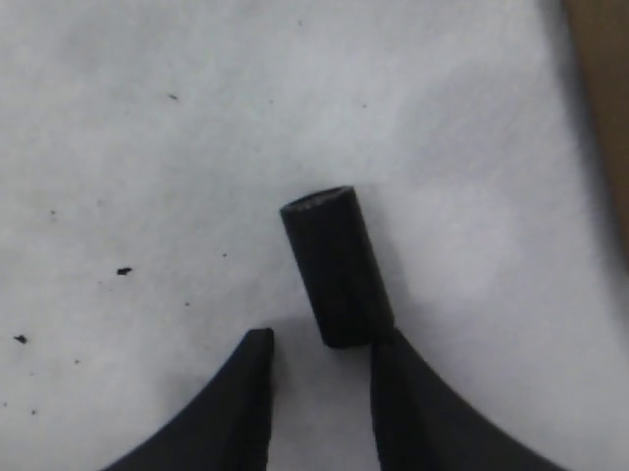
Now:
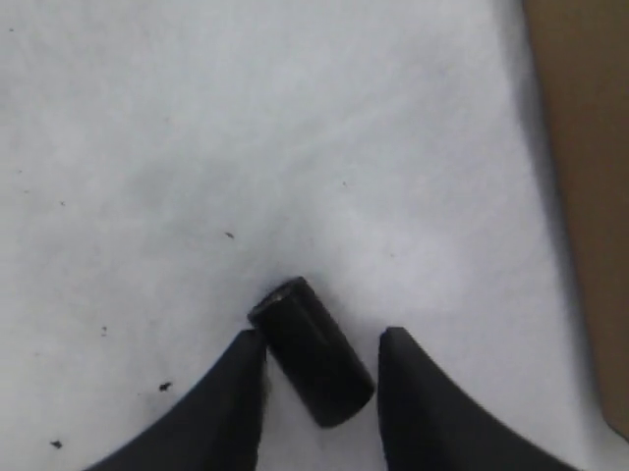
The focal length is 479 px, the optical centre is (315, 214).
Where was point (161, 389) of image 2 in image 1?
[119, 273]
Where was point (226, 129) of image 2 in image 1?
out of view
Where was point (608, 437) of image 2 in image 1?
out of view
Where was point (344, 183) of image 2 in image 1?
out of view
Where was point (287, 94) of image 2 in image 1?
out of view
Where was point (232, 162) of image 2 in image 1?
out of view
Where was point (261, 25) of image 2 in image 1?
out of view
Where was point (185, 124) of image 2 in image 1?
out of view
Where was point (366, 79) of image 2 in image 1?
out of view
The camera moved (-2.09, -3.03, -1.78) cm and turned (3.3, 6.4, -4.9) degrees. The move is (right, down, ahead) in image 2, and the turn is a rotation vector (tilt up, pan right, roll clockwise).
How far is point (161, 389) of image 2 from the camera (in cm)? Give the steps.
In image 1: (119, 273)
Lens distortion: small
With the camera's turn undone = (119, 273) rotated by (-3.3, -6.4, 4.9) degrees = (45, 285)
Shift in x = 45 - 161 = -116 px
Pixels from centre = 45 - 315 = -270 px
Depth = (focal length * move right - pixels from centre * move ahead) / shift = (479 * (-2.09) - (-270) * (-1.78)) / (-116) = (-1001.11 - 480.6) / (-116) = -1481.71 / (-116) = 12.8 cm
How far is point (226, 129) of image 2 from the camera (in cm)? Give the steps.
In image 1: out of view, so can't triangulate
Estimated depth: about 12.3 cm
